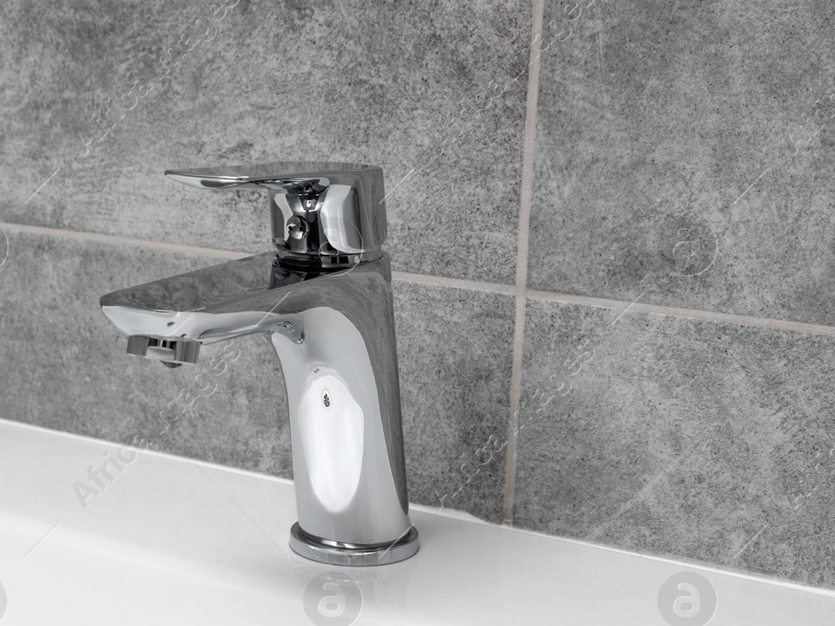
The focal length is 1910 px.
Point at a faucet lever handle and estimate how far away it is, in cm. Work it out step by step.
Location: (311, 204)
Endpoints: (169, 170), (385, 227)
Span in the image = √((385 − 169)² + (227 − 170)²) = 223 px
Actual span ≈ 8.4 cm
Depth = focal length × actual span / span in the image = 1910 × 8.4 / 223 = 71.9 cm
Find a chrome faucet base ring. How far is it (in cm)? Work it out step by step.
Location: (352, 549)
Endpoints: (290, 546), (416, 551)
Span in the image = √((416 − 290)² + (551 − 546)²) = 126 px
Actual span ≈ 5.1 cm
Depth = focal length × actual span / span in the image = 1910 × 5.1 / 126 = 77.3 cm
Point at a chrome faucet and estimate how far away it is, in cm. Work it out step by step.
Location: (309, 348)
Endpoints: (245, 166), (378, 563)
Span in the image = √((378 − 245)² + (563 − 166)²) = 419 px
Actual span ≈ 16.0 cm
Depth = focal length × actual span / span in the image = 1910 × 16.0 / 419 = 72.9 cm
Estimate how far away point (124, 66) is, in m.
0.866
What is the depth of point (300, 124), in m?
0.820
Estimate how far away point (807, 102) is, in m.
0.703
